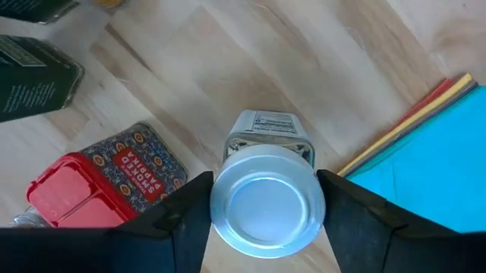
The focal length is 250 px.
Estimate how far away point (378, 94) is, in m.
0.178
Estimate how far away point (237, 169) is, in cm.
8.6
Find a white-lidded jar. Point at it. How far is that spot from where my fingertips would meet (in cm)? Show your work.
Where the fingertips would meet: pixel (267, 181), depth ≈ 11.0 cm
White-lidded jar: pixel (267, 196), depth ≈ 8.5 cm
Ahead = object depth - fingertip depth = 8.5 - 11.0 = -2.5 cm
Right of the fingertips ≈ -0.2 cm
Down from the fingertips ≈ 0.1 cm
Total distance = √(ahead² + right² + down²) = √((-2.5)² + (-0.2)² + 0.1²) = 2.5 cm
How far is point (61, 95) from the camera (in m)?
0.183
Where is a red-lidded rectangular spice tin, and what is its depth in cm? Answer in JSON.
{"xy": [107, 181], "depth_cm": 13.4}
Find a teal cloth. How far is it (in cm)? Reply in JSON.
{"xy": [426, 174], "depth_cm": 17.4}
